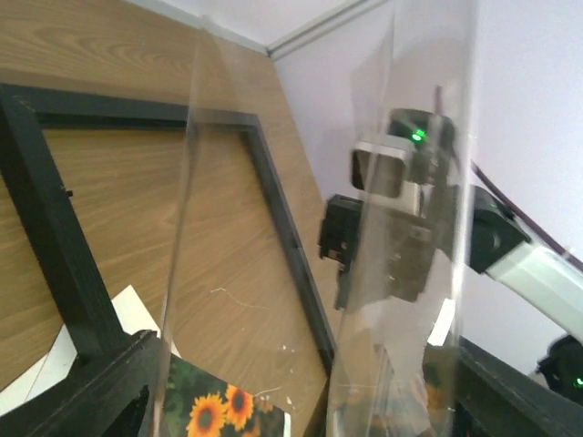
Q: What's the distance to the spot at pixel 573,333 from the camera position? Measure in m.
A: About 0.365m.
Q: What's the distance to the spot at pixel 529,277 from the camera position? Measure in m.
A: About 0.346m.
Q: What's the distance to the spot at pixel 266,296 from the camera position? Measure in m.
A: About 0.456m.
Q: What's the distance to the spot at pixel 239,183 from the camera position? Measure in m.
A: About 0.475m.
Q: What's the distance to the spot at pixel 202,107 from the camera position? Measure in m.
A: About 0.447m.
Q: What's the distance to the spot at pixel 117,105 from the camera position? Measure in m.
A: About 0.295m.
